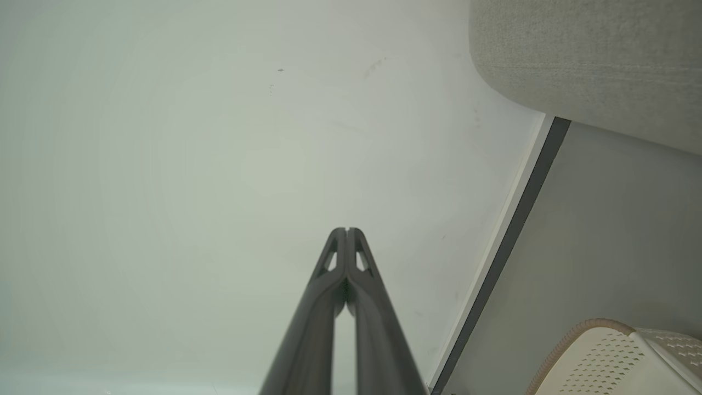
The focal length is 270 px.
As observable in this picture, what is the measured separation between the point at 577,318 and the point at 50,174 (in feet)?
3.644

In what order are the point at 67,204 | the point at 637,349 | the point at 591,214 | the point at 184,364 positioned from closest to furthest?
1. the point at 637,349
2. the point at 591,214
3. the point at 67,204
4. the point at 184,364

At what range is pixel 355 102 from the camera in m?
0.509

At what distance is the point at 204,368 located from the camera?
0.873m

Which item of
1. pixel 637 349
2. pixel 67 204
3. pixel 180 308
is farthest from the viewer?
pixel 180 308

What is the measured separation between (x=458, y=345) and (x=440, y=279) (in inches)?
12.11

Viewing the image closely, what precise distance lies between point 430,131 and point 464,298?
1.674ft

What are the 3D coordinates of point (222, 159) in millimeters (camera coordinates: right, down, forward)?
(-259, -118, 545)

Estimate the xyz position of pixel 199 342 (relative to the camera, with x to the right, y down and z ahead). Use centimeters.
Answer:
(-46.0, 38.2, 80.9)

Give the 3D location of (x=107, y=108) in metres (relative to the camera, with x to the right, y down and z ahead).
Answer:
(-0.451, -0.204, 0.480)

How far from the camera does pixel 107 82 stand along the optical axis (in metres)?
0.459

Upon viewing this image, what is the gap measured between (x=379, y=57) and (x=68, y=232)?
0.785m

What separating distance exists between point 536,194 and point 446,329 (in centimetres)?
48.9

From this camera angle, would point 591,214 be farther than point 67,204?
No

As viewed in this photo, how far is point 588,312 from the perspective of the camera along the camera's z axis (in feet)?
1.594

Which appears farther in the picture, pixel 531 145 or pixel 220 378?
pixel 220 378

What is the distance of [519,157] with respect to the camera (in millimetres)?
584

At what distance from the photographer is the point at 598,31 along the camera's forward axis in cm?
16.6

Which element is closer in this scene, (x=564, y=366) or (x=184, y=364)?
(x=564, y=366)

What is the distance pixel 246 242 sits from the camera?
0.646 meters

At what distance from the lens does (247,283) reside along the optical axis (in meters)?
0.708

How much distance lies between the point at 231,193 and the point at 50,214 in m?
0.419

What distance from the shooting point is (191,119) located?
50.4 centimetres
